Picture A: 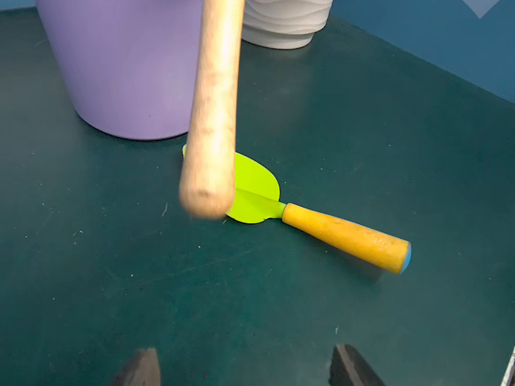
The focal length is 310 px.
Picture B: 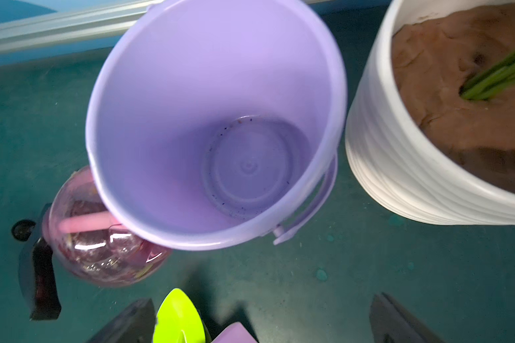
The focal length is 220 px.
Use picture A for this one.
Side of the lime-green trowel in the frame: right.
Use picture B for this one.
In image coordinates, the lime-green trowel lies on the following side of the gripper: left.
